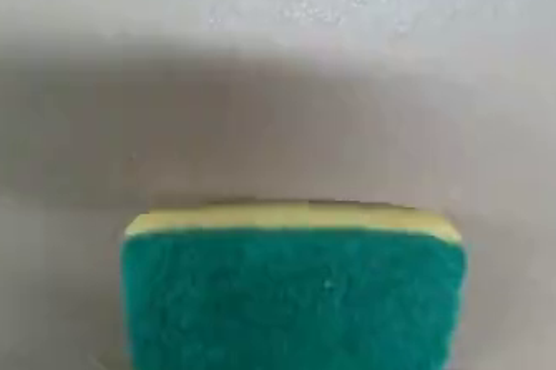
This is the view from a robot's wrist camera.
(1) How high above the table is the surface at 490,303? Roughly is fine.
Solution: 0.00 meters.
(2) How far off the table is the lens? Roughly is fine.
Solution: 0.14 meters.
